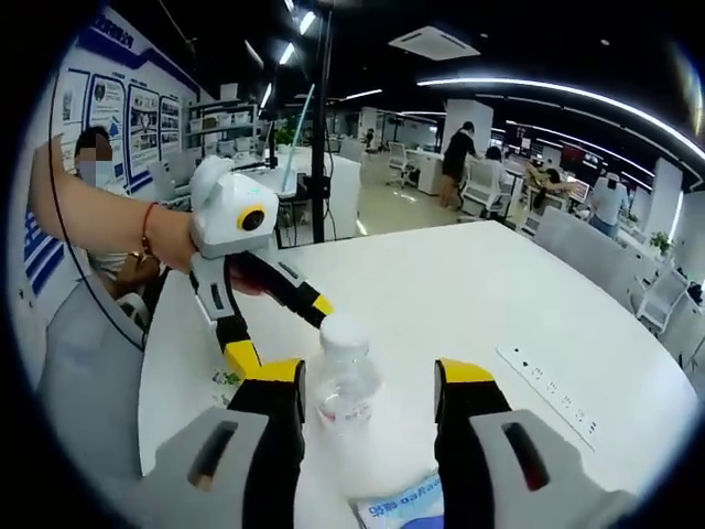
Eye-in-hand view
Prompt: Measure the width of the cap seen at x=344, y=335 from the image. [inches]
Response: about 1.1 inches

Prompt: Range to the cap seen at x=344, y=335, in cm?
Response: about 13.3 centimeters

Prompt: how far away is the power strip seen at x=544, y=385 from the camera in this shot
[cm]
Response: about 24.9 centimeters

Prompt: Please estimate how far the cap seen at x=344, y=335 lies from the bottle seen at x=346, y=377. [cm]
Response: about 3.6 centimeters

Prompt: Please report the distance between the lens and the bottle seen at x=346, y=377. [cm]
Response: about 14.2 centimeters

